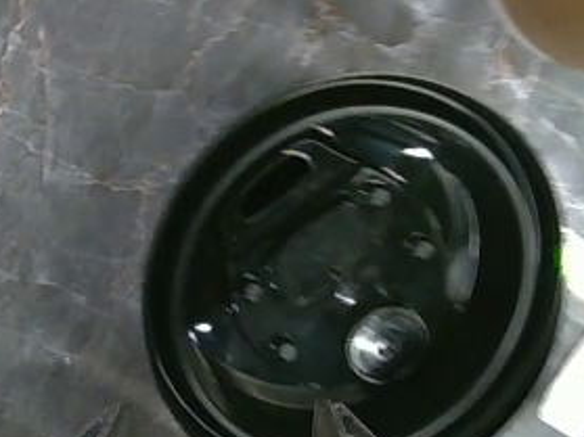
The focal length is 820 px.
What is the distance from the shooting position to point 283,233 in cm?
17.5

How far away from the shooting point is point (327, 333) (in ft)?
0.583

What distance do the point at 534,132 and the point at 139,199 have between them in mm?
102

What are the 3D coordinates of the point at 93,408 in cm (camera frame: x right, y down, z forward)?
(-5.2, 5.0, 20.9)

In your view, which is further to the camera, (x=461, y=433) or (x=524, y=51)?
(x=524, y=51)

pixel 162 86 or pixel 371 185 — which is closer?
pixel 371 185

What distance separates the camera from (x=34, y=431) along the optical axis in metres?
0.207

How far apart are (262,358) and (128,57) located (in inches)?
3.13

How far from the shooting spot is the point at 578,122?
0.220 meters

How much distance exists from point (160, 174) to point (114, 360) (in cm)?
5.0

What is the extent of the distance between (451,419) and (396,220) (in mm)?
46

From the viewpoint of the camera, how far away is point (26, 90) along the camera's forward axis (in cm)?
19.7

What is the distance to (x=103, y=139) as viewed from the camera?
0.201 m

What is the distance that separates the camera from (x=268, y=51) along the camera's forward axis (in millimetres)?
205

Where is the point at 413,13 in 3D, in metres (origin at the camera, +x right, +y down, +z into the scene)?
(0.029, -0.049, 0.209)

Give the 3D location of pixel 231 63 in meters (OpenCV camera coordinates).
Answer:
(-0.015, -0.037, 0.204)

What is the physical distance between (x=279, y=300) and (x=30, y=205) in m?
0.069

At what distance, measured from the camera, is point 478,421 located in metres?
0.183

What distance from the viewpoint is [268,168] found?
17.0 cm

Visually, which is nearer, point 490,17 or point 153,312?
point 153,312
